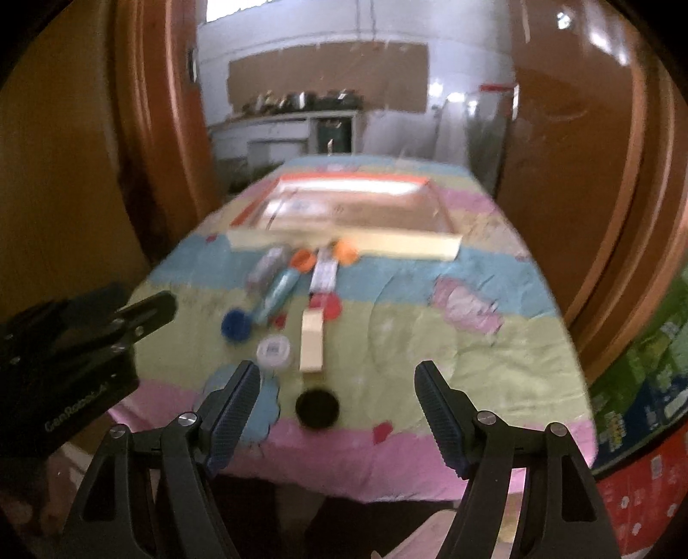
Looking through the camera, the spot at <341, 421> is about 17.2cm away.
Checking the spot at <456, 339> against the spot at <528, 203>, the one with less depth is the spot at <456, 339>.
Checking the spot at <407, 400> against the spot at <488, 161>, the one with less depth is the spot at <407, 400>.
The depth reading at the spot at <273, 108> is 155.0cm.
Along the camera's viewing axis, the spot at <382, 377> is 19.7cm out.
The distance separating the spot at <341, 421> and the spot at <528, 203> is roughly 98.3cm.
